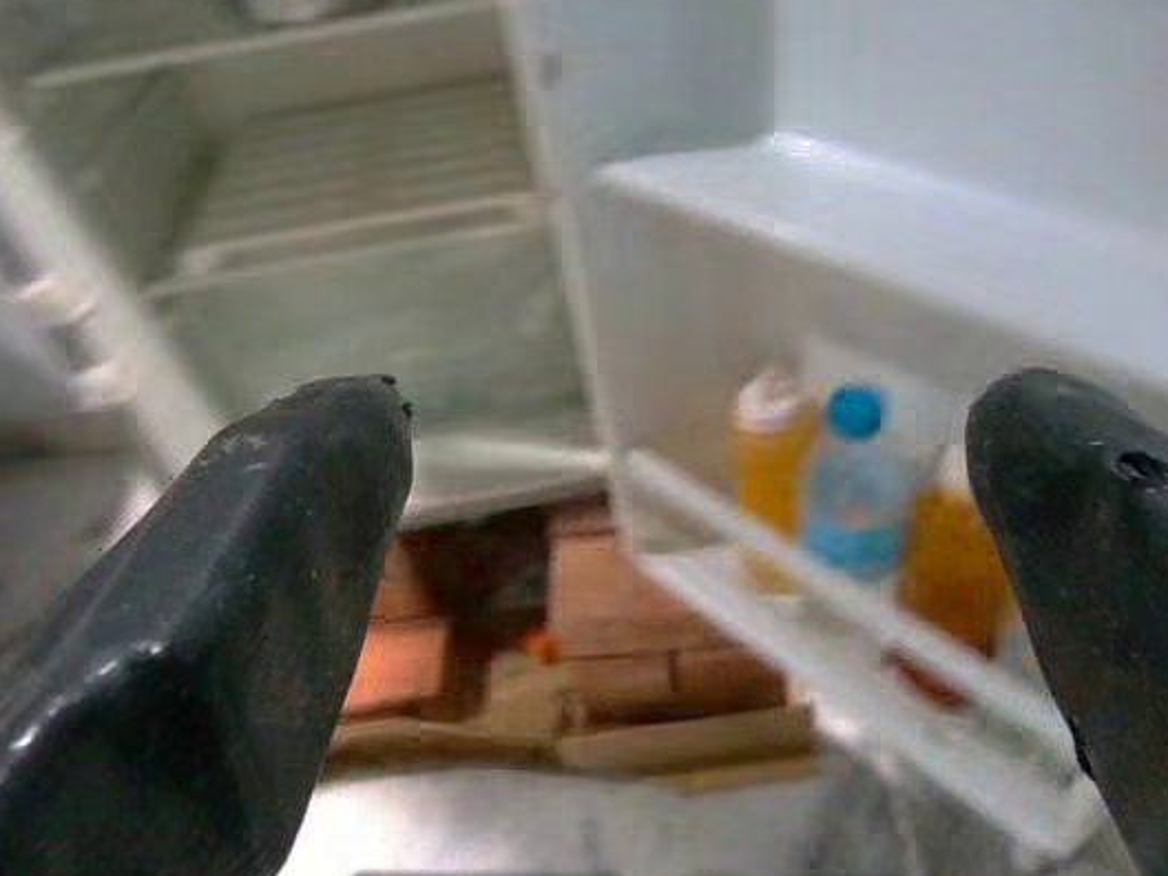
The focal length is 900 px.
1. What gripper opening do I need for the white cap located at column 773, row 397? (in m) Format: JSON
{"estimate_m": 0.042}
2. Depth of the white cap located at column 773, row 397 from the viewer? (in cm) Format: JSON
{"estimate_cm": 53.4}
